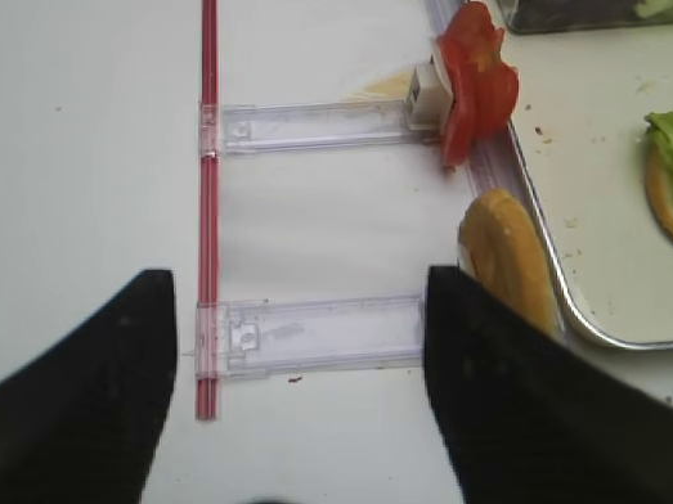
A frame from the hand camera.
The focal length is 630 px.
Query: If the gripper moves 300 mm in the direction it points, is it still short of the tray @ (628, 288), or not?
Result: No
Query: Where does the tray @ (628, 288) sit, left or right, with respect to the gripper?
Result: right
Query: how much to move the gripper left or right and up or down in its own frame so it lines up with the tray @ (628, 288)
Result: 146 mm to the right; 82 mm down
